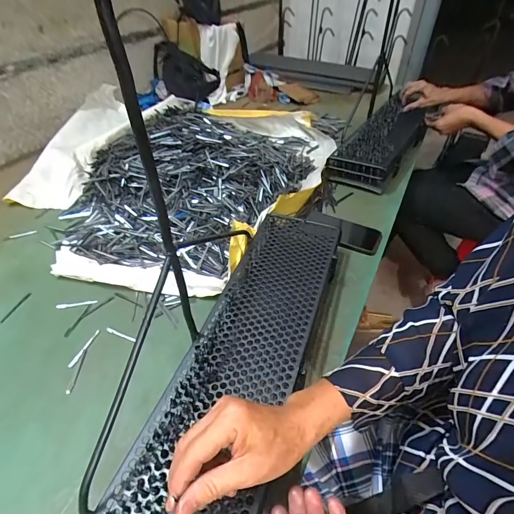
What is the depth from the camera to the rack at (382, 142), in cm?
90.6
